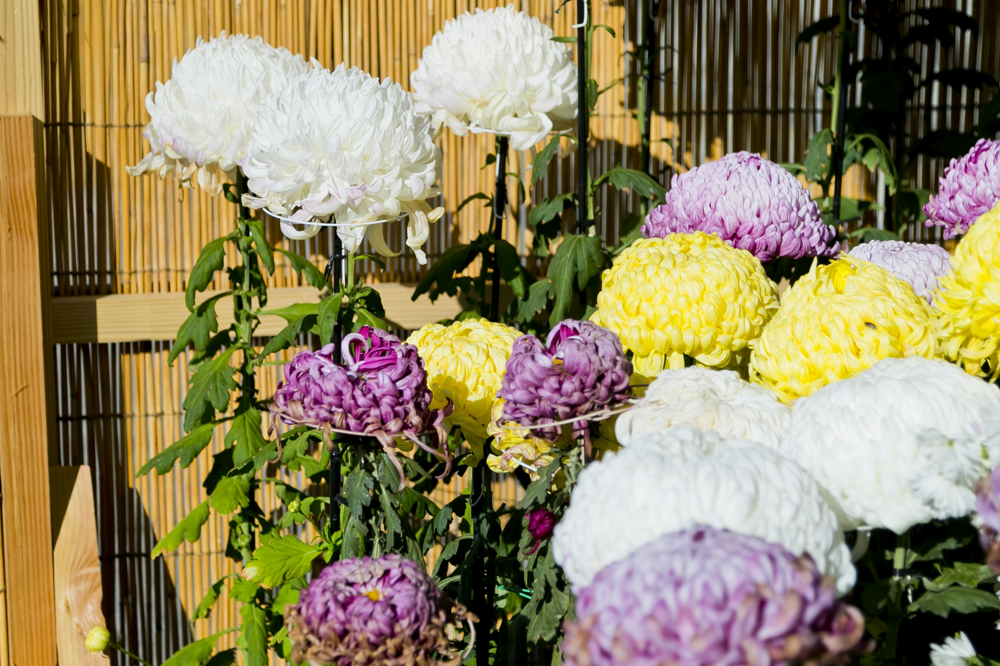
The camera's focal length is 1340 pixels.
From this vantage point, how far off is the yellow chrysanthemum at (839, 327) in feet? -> 3.4 ft
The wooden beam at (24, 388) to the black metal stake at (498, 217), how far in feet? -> 2.1 ft
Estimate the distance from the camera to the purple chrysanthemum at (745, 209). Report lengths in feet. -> 4.2 ft
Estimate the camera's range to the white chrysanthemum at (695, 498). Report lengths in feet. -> 2.8 ft
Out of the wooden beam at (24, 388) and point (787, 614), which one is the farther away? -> the wooden beam at (24, 388)
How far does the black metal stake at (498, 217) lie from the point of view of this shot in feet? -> 5.6 ft
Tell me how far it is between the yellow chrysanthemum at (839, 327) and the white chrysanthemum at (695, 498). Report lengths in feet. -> 0.8 ft
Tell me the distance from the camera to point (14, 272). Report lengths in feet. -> 5.5 ft
